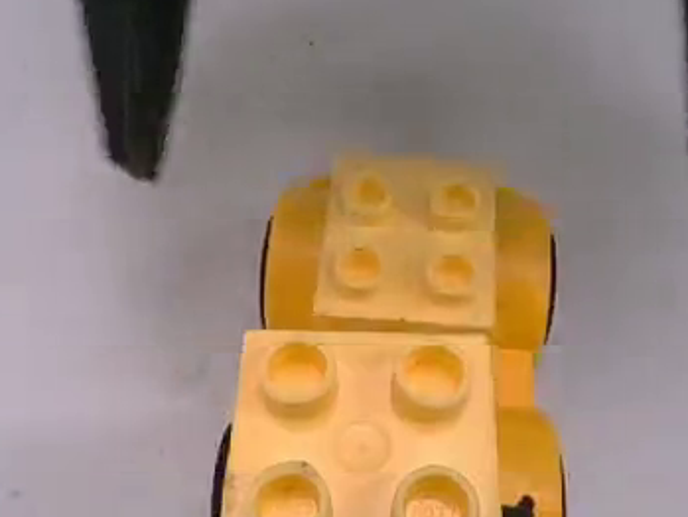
1. camera-to-spot at <48, 216> minus camera-to-spot at <338, 452>? I need it in millimeters. Reply in plain English.
By about 109 millimeters.
2. how far between the spot at <172, 143> and the spot at <0, 441>
I need it in millimeters. Reply in plain English.
Roughly 88 millimeters.
3. I want to know how far the spot at <154, 97> is from the camera. I need it in millimeters. Reply in plain English.
Around 126 millimeters.
4. Looking at this photo, is the spot at <580, 81> farther from the camera than the spot at <0, 441>? Write 1 for yes and 0 for no.
1
5. What's the distance to the spot at <172, 143> from the camera position? I need it in millimeters. Reply in plain English.
The camera is 210 millimeters from the spot at <172, 143>.
